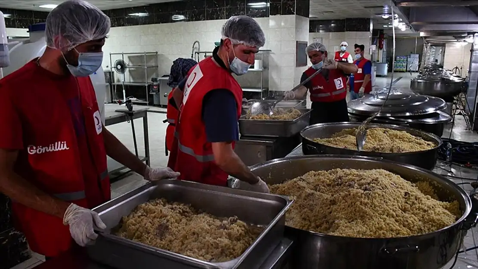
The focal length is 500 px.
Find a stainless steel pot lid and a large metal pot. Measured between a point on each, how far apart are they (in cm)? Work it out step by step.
Stainless steel pot lid: pixel (396, 105), depth ≈ 373.4 cm
Large metal pot: pixel (399, 157), depth ≈ 275.1 cm
Difference across the image ≈ 44.9 cm
Depth difference = 373.4 − 275.1 = 98.3 cm
Straight-line distance = √(difference across the image² + depth difference²) = √(44.9² + 98.3²) = 108.1 cm
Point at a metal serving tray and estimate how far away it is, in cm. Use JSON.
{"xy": [274, 125], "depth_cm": 394.4}
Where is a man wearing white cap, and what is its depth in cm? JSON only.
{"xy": [324, 86], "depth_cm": 451.9}
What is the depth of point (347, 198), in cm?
236.2
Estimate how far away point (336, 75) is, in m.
4.541
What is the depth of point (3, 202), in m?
2.971
